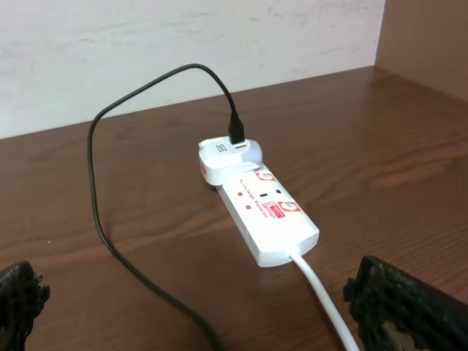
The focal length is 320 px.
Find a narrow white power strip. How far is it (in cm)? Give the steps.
Location: (280, 232)
Edges: (256, 262), (312, 223)
Apparent size = sqrt((312 - 256)**2 + (262 - 223)**2) = 68 px
True size ~ 6.2 cm
Distance = focal length * true size / apparent size = 320 * 6.2 / 68 = 29.2 cm
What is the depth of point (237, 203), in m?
0.324
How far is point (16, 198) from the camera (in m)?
0.423
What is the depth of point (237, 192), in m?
0.334
